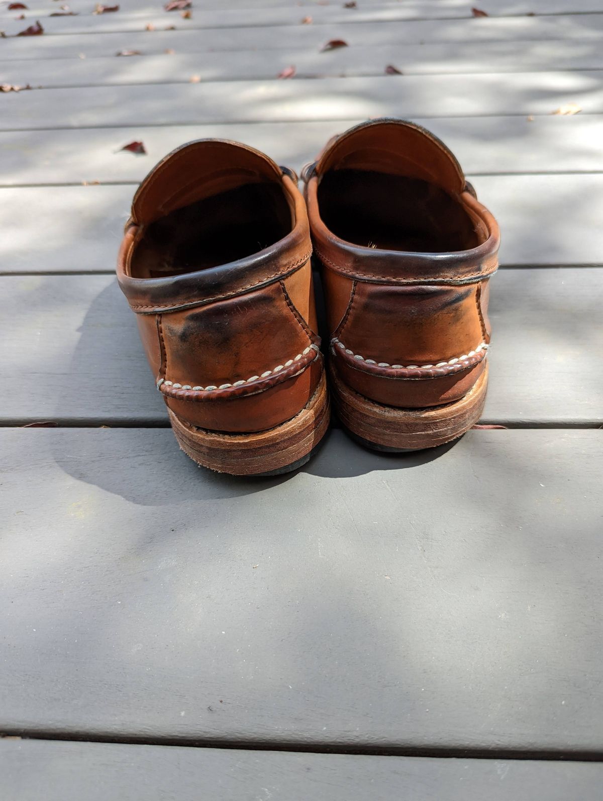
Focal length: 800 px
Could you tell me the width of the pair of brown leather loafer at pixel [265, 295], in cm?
Best guess: 16.8 cm.
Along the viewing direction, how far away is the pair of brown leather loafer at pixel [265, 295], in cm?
The depth is 35.1 cm.
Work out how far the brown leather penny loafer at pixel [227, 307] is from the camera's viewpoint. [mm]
It's roughly 346 mm from the lens.
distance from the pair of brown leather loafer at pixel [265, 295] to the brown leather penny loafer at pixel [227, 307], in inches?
About 0.7 in.
